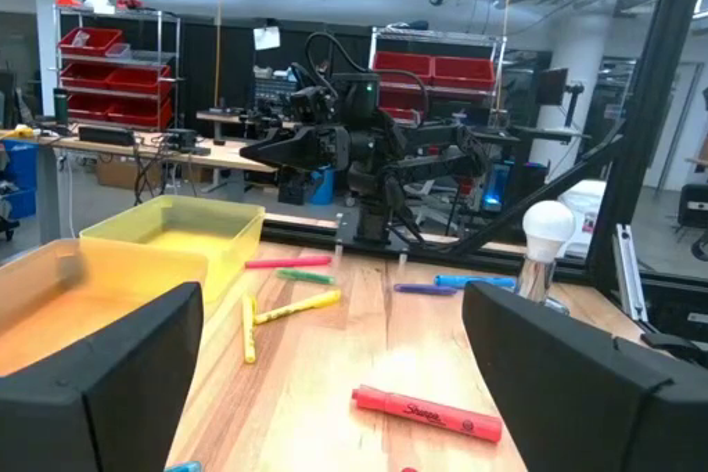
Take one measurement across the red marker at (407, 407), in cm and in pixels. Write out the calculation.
Actual span ≈ 12.2 cm
Opposite edges: (352, 393), (501, 431)
Span in pixels = √((501 - 352)² + (431 - 393)²) = 154 px
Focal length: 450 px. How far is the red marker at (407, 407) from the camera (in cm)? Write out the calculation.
Depth = focal length × actual span / span in pixels = 450 × 12.2 / 154 = 35.6 cm
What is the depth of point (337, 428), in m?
0.362
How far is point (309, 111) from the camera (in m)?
0.635
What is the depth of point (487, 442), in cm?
36.1
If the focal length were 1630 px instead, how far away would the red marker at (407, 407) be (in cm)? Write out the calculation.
Depth = focal length × actual span / span in pixels = 1630 × 12.2 / 154 = 129.1 cm
